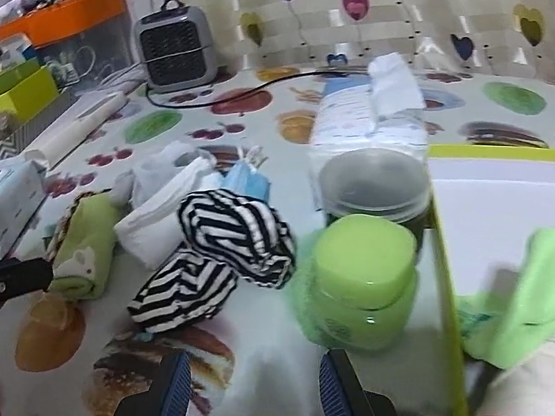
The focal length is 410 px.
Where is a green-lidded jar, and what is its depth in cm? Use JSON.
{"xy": [365, 278], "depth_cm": 17.9}
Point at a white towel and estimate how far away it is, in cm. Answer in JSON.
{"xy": [526, 410], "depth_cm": 12.5}
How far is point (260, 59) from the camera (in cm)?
70.3
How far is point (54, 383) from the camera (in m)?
0.239
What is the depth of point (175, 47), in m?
0.555
